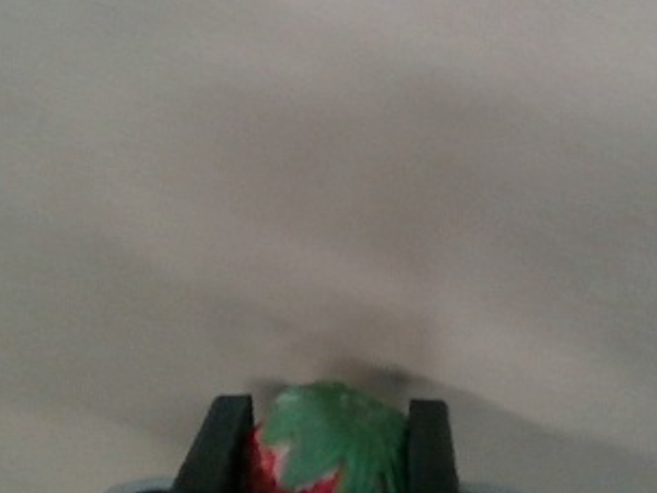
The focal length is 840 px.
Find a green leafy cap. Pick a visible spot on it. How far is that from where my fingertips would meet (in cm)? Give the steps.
Where the fingertips would meet: pixel (334, 448), depth ≈ 16.4 cm
Green leafy cap: pixel (332, 427), depth ≈ 13.2 cm
Ahead = object depth - fingertip depth = 13.2 - 16.4 = -3.2 cm
Right of the fingertips ≈ 0.2 cm
Down from the fingertips ≈ -1.5 cm
Distance = √(ahead² + right² + down²) = √((-3.2)² + 0.2² + (-1.5)²) = 3.5 cm
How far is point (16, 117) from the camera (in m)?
0.158
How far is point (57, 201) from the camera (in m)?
0.161
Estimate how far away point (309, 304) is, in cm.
16.1
